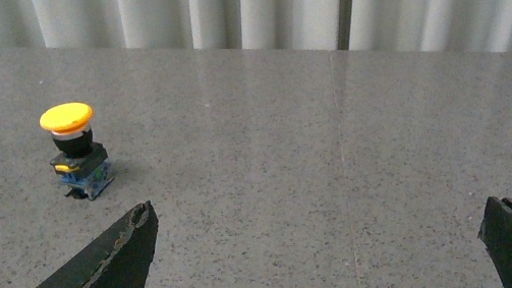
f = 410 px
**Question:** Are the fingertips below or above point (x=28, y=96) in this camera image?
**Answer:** below

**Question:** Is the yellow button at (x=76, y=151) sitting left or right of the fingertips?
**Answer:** left

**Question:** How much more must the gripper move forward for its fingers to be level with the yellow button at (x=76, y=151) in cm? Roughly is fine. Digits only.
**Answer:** 19

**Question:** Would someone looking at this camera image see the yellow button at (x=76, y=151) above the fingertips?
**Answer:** yes

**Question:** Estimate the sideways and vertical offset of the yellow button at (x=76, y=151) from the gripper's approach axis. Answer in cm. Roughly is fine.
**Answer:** 17 left, 11 down

